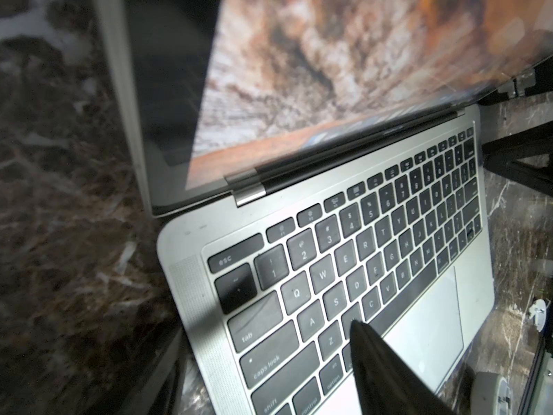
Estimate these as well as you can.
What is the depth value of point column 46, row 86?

around 7.0 cm

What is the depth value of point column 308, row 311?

around 12.6 cm

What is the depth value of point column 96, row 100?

around 7.7 cm

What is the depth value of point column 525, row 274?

around 38.6 cm

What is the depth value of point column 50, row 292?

around 7.4 cm

